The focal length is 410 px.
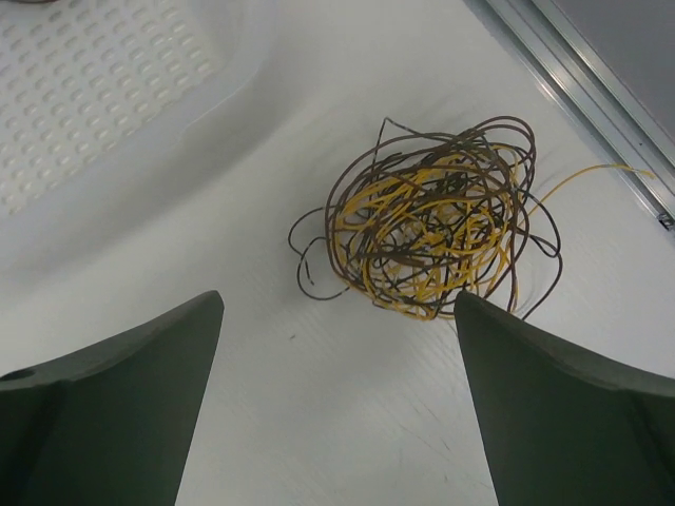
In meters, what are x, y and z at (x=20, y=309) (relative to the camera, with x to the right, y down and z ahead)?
(-0.220, 0.035, 0.282)

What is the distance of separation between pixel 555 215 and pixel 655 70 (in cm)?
10.6

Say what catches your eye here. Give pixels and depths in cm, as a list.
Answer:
- metal rail [575,63]: 25.8 cm

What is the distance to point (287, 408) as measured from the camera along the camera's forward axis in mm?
277

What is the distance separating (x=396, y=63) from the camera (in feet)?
0.846

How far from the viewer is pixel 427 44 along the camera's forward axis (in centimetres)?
25.6

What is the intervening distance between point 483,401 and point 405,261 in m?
0.112

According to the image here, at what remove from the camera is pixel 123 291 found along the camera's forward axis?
0.277 meters

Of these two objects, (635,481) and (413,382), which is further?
(413,382)

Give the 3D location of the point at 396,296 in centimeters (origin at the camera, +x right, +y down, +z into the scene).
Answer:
(3.3, 2.2, 23.6)

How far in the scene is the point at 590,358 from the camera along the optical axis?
0.284 ft

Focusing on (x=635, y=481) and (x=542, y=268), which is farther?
(x=542, y=268)

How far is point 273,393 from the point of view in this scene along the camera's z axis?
277 millimetres

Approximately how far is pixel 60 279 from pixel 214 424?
0.144 metres

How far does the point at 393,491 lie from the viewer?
27.8cm

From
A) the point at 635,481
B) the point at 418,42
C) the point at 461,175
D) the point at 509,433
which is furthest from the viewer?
the point at 418,42

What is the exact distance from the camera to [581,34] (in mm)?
260

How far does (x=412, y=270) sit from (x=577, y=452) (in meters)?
0.166
